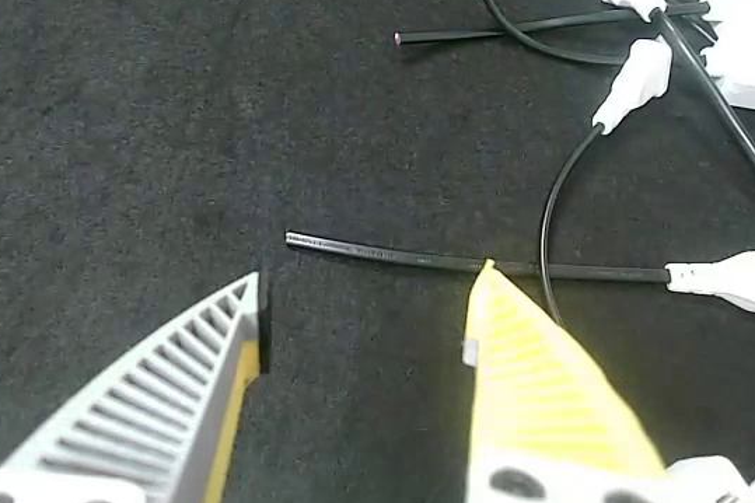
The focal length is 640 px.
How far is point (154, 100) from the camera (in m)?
0.25
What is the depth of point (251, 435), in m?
0.19
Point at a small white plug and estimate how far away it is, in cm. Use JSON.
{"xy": [643, 79], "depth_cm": 24.1}
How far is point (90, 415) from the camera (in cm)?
8.6
